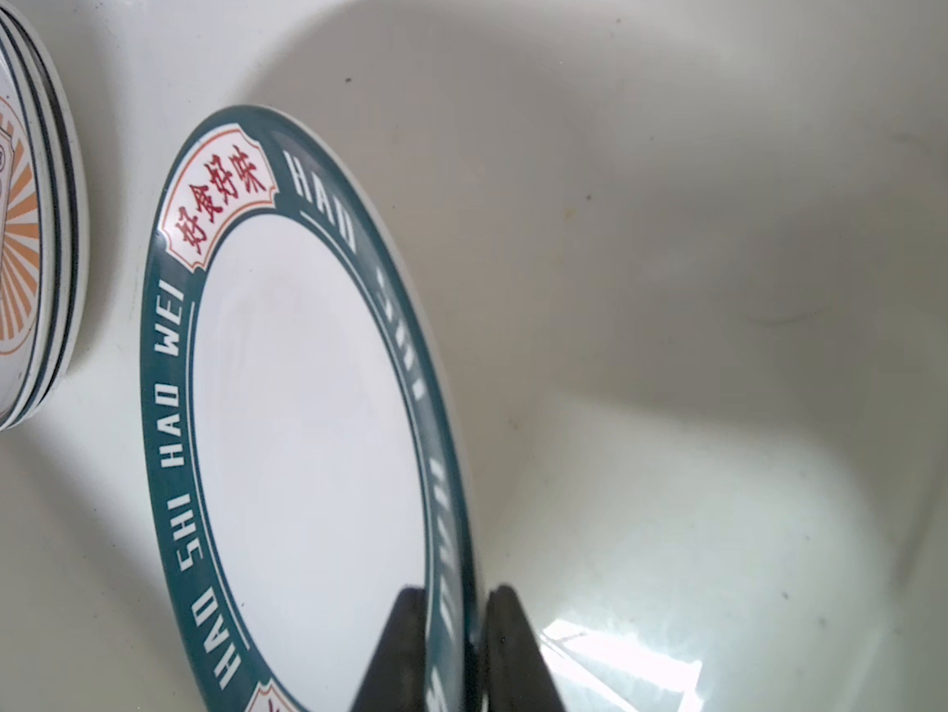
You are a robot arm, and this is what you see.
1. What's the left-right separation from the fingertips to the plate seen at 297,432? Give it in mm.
The sideways correction needed to align the end effector with the plate seen at 297,432 is 47 mm to the left.
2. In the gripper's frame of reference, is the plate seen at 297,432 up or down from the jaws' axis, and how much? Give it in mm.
The TCP, moving up or down in the tool frame to center on the plate seen at 297,432, needs to go 23 mm down.
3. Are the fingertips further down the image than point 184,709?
No.
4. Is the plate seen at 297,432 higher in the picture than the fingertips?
Yes.
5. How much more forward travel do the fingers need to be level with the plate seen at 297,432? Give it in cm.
Counting only the direction the gripper points, the plate seen at 297,432 is ahead of the jaw tips by 7.4 cm.
